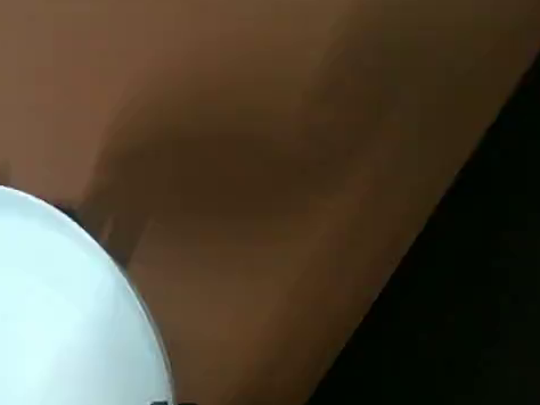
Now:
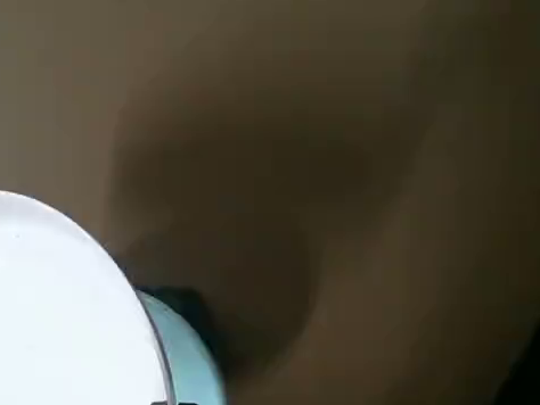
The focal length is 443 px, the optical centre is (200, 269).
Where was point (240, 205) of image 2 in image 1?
[127, 134]
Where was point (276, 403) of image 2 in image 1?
hidden
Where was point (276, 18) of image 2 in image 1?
out of view
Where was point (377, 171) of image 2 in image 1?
[265, 121]
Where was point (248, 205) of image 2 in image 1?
[136, 135]
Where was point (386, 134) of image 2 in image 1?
[276, 85]
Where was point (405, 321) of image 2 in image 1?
[278, 274]
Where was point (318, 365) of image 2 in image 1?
[195, 311]
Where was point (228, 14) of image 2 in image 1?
out of view
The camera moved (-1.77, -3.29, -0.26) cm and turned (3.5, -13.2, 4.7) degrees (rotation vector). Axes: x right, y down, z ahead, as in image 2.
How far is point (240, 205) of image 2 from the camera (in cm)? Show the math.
Match in image 1: (127, 134)
Lens distortion: small
With the camera's turn undone = (127, 134) rotated by (-3.5, 13.2, -4.7) degrees = (221, 167)
Parallax in y = 167 - 205 = -38 px
Pixels from centre = 167 - 269 = -102 px
Depth = (focal length * move down - pixels from centre * move ahead) / parallax = (443 * (-3.29) - (-102) * (-0.26)) / (-38) = (-1457.47 - 26.52) / (-38) = -1483.99 / (-38) = 39.1 cm
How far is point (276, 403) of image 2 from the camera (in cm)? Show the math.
Match in image 1: hidden, so can't triangulate
Depth ~ 50.1 cm
